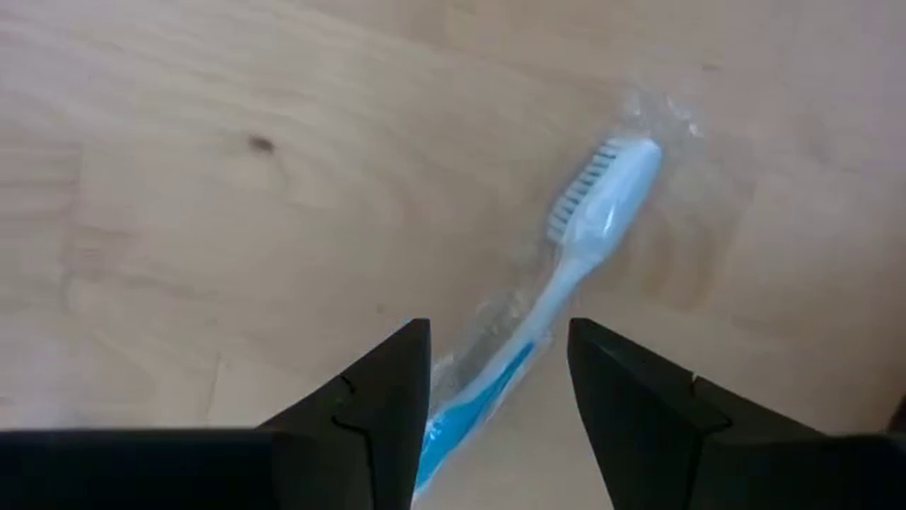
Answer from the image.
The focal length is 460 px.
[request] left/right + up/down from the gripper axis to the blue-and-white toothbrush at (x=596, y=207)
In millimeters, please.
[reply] 25 millimeters to the right; 27 millimeters up
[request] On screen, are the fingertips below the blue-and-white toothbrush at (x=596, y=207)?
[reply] yes
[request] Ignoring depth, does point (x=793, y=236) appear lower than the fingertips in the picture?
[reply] no
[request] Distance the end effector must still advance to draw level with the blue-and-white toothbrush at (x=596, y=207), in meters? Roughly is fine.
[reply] 0.02 meters
